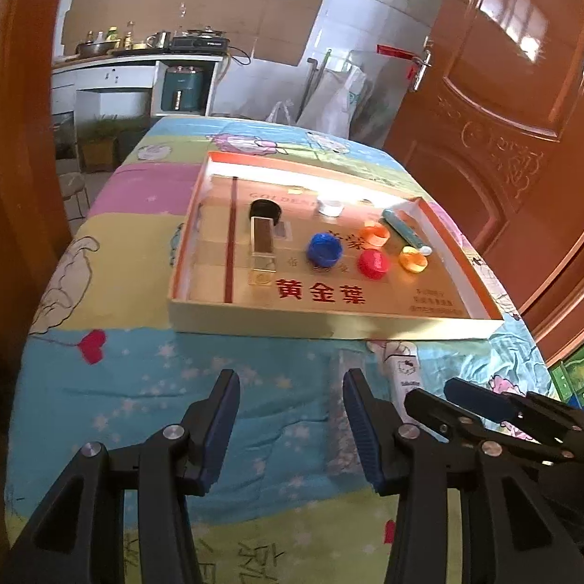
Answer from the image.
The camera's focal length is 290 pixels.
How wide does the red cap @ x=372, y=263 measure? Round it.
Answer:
3 cm.
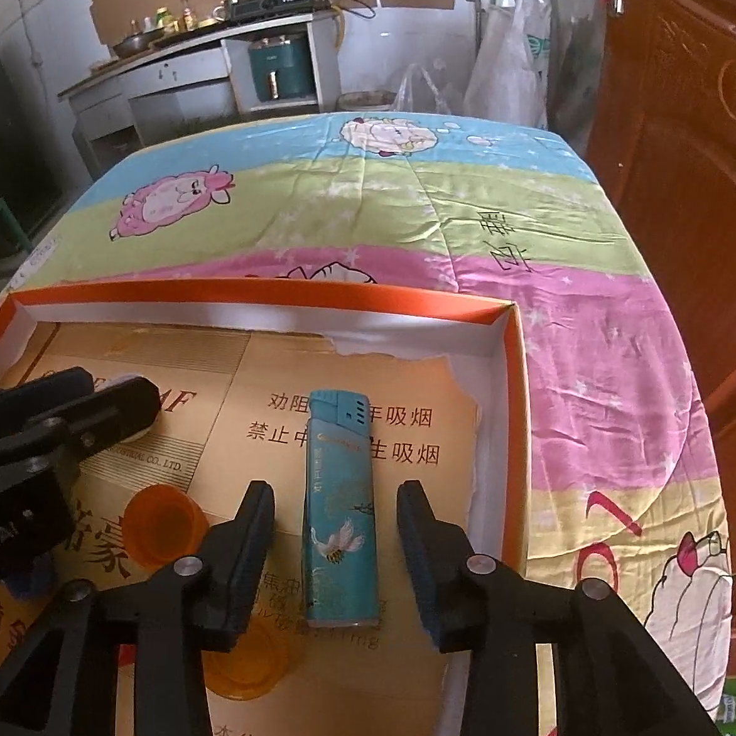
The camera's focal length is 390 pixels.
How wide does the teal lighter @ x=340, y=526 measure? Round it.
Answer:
2 cm.
